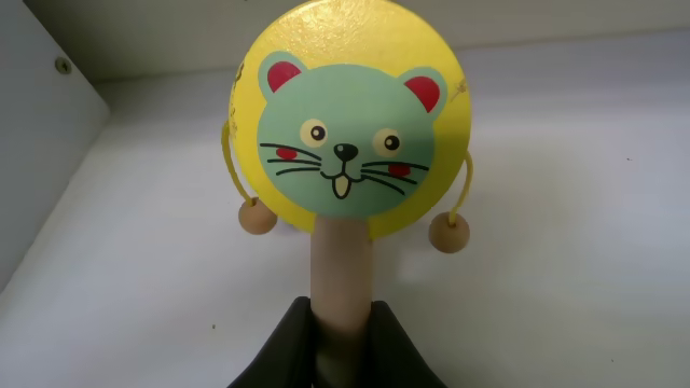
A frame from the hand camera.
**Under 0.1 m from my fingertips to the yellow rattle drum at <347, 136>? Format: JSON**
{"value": true}

